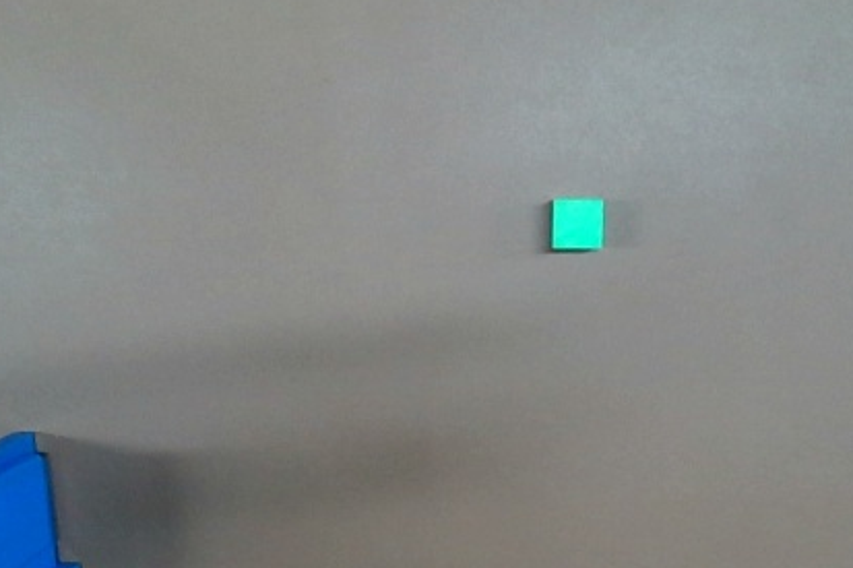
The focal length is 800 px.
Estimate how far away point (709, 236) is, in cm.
58.8
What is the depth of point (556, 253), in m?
0.60
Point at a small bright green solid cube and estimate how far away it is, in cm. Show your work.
Location: (577, 217)
Opposite edges: (552, 225), (604, 225)
Apparent size = 604 − 552 = 52 px
Actual size ≈ 3.6 cm
Depth = focal length × actual size ÷ apparent size = 800 × 3.6 ÷ 52 = 55.4 cm
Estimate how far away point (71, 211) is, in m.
0.62
